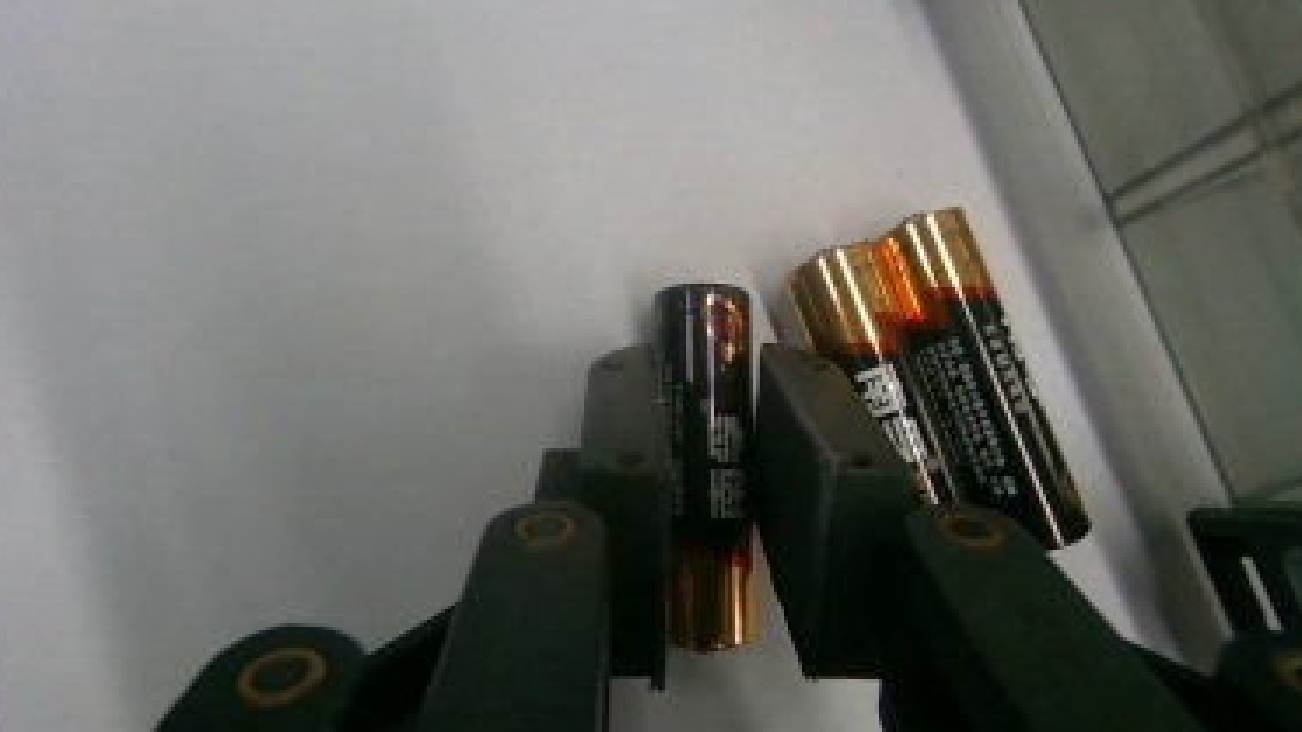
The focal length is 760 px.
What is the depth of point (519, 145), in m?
0.122
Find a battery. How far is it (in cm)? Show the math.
Position in the image: (953, 323)
Endpoints: (933, 402), (1027, 365)
Size in pixels = √((1027 - 933)² + (402 - 365)²) = 101 px
Actual size ≈ 1.4 cm
Distance = focal length × actual size / size in pixels = 760 × 1.4 / 101 = 10.5 cm
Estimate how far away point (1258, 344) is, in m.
0.097
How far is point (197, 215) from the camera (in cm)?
11.9
